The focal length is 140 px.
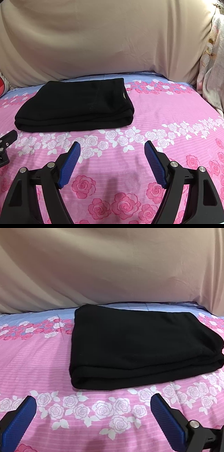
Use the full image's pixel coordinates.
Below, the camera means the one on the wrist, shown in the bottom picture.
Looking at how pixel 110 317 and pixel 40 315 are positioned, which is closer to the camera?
pixel 110 317

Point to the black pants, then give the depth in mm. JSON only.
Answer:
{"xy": [143, 348], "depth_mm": 202}

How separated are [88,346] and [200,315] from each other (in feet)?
1.68

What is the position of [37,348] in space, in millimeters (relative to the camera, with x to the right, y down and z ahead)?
(-161, 15, 272)

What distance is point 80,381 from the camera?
174 mm

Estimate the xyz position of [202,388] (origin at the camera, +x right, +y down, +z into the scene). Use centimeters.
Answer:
(15.2, 7.3, 18.5)

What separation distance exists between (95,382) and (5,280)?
0.48 metres

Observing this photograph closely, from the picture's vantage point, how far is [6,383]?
17.4 centimetres

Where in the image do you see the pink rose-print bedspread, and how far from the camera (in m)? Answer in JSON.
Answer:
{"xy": [25, 366], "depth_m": 0.217}

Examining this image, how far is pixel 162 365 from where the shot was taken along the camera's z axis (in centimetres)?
18.5

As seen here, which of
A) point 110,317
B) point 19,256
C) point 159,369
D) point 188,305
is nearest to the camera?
point 159,369

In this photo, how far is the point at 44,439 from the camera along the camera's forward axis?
0.366 feet

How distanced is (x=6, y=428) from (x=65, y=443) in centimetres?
8.7

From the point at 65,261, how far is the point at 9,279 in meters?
0.22

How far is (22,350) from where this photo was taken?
261mm

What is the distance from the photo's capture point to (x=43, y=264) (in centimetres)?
34.4

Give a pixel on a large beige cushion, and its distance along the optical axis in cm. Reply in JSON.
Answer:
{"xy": [93, 256], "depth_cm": 33.4}

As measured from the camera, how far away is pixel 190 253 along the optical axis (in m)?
0.35

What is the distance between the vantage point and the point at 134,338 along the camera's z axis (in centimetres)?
22.4

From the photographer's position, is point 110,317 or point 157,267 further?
point 157,267
